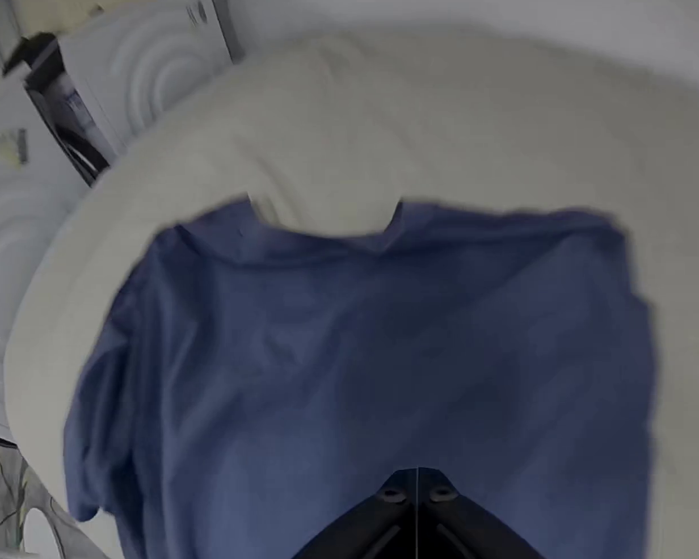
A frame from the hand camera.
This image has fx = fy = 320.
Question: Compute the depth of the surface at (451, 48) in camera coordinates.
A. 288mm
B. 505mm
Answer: B.

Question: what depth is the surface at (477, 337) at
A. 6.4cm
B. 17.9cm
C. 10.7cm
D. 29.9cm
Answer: B.

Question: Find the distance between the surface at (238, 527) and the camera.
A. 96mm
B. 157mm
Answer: B.

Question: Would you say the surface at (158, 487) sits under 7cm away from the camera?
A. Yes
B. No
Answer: B.

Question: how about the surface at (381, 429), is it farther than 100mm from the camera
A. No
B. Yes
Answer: B.

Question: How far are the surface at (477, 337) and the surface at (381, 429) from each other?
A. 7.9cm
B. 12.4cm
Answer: A.

